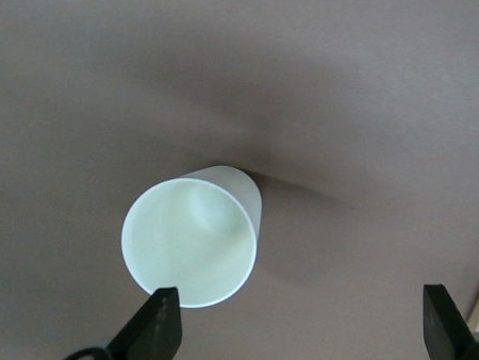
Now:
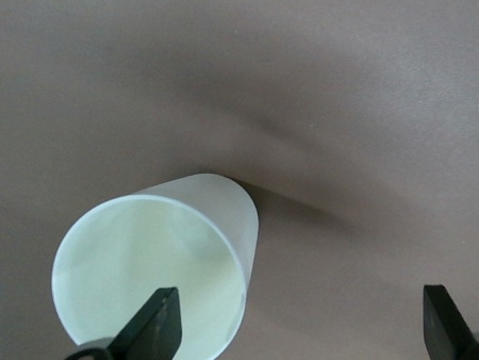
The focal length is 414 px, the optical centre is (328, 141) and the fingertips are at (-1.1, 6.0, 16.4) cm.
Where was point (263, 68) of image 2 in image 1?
[258, 81]
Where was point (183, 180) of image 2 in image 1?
[205, 171]
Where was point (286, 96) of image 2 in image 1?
[278, 101]
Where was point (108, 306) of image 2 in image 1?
[158, 265]
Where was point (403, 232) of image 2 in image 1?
[373, 201]
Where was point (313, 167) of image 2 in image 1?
[301, 156]
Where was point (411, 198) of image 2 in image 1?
[377, 175]
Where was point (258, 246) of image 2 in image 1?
[262, 220]
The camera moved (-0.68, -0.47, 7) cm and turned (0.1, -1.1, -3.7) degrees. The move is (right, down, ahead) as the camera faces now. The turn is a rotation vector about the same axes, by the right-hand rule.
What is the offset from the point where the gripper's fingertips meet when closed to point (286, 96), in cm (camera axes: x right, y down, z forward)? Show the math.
Same point in image 1: (278, 101)
Lens distortion: small
Without the rotation = (278, 101) rotated by (-0.1, 1.1, 3.7) degrees = (289, 99)
Disparity in x = 289 - 286 = 3 px, too small to triangulate
Estimated depth: about 22.4 cm
Right of the camera = (x - centre x) * depth / focal length = (286 - 328) * 22.4 / 414 = -2.3 cm
Down from the camera = (y - centre y) * depth / focal length = (96 - 141) * 22.4 / 414 = -2.4 cm
Offset = (right, down, depth) - fingertips = (-2.3, -2.4, 22.4) - (-1.1, 6.0, 16.4) = (-1.2, -8.4, 6.0) cm
Between the fingers? no
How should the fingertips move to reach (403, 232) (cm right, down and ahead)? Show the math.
Same point in image 1: (373, 201)
Lens distortion: small
Without the rotation = (373, 201) rotated by (-0.1, 1.1, 3.7) degrees = (377, 205)
Disparity in y = 205 - 232 = -27 px
Pixels from centre = 205 - 141 = 64 px
Depth = (focal length * move down - pixels from centre * move ahead) / disparity = (414 * (-0.47) - 64 * 7) / (-27) = (-194.58 - 448) / (-27) = -642.58 / (-27) = 23.8 cm
Right of the camera = (x - centre x) * depth / focal length = (403 - 328) * 23.8 / 414 = 4.3 cm
Down from the camera = (y - centre y) * depth / focal length = (232 - 141) * 23.8 / 414 = 5.2 cm
Offset = (right, down, depth) - fingertips = (4.3, 5.2, 23.8) - (-1.1, 6.0, 16.4) = (5.4, -0.8, 7.4) cm
Between the fingers? no
